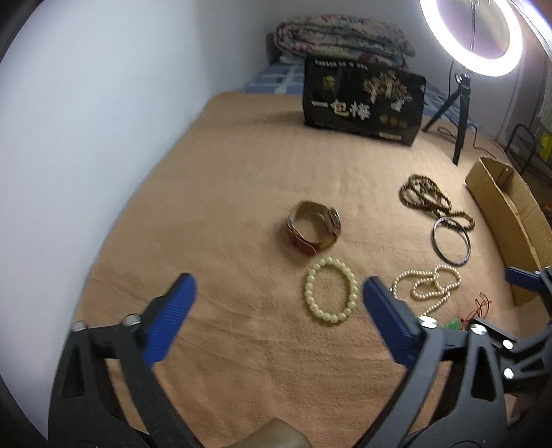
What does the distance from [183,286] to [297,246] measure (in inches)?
5.81

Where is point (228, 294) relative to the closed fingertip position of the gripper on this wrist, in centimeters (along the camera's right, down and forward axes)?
(-4.7, 4.1, 6.5)

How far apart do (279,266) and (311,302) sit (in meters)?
0.050

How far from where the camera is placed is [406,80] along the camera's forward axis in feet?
0.882

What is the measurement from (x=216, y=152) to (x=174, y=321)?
0.314m

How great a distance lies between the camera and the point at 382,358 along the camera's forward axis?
0.475ft

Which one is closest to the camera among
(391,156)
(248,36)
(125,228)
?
(125,228)

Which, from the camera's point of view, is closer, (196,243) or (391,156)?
(196,243)

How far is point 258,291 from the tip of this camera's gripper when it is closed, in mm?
78

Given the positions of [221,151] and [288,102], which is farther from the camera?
[288,102]

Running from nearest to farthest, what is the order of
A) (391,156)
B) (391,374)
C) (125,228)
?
1. (391,374)
2. (125,228)
3. (391,156)

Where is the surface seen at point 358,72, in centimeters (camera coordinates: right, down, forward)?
(14.6, -25.8, 29.4)

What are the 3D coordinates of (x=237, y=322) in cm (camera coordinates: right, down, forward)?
(-3.6, 9.8, 17.8)

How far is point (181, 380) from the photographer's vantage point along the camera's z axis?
0.454 feet

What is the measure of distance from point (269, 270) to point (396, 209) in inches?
7.20

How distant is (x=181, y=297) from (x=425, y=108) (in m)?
0.844

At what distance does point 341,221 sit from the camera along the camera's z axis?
0.796 feet

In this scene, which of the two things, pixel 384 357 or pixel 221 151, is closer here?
pixel 384 357

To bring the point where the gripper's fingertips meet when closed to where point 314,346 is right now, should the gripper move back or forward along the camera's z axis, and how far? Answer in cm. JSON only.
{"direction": "forward", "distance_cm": 3.1}

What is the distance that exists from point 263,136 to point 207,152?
0.103 m

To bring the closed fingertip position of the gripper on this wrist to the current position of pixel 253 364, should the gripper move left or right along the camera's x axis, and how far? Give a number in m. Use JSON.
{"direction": "left", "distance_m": 0.021}

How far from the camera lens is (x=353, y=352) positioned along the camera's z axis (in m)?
0.154

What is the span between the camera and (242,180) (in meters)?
0.295

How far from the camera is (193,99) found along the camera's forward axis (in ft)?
1.372

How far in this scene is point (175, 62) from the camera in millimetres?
314

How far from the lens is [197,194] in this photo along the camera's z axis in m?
0.282

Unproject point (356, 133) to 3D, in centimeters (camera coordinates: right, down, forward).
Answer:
(15.5, -16.3, 37.2)
